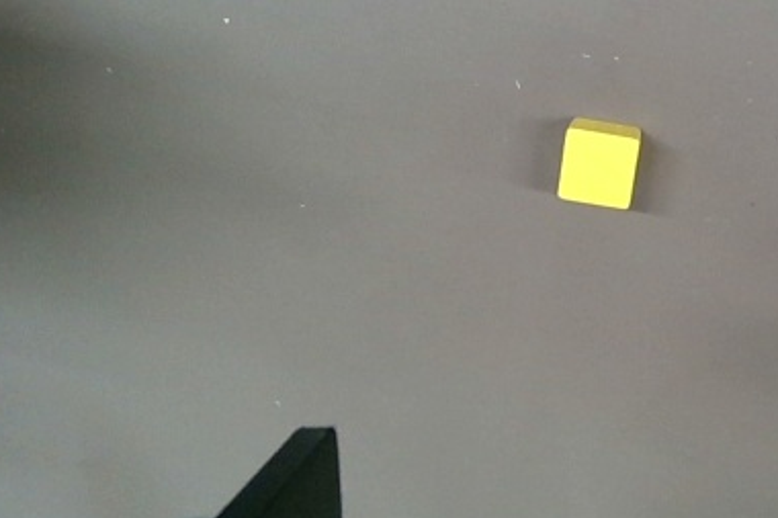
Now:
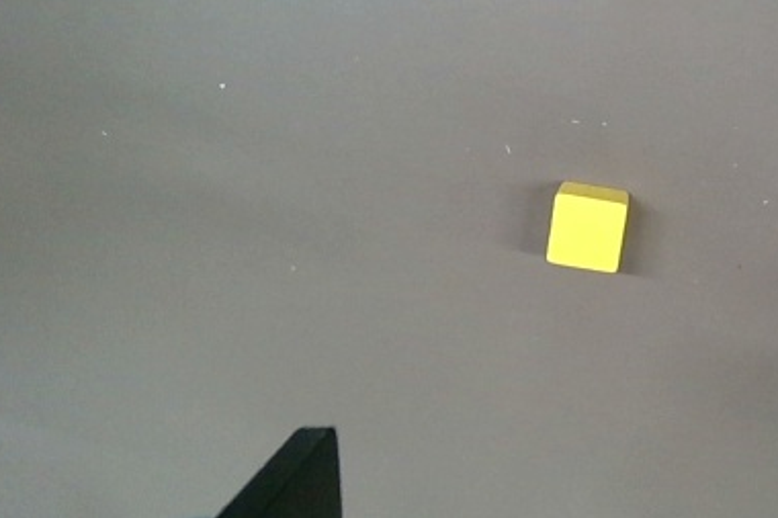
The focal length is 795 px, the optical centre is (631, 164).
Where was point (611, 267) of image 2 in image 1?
[623, 204]
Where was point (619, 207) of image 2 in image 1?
[631, 143]
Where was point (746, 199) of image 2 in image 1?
[760, 136]
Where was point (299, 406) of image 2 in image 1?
[311, 343]
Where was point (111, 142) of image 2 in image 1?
[116, 78]
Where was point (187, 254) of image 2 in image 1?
[195, 192]
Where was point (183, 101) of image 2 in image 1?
[187, 35]
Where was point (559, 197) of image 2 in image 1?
[571, 133]
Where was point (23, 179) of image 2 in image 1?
[29, 115]
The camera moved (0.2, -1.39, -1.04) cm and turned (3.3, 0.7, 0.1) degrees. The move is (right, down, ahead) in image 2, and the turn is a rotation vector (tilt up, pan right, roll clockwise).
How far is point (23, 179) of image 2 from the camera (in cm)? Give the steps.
Same point in image 1: (29, 115)
Lens distortion: too large to triangulate
Depth ≈ 61.5 cm
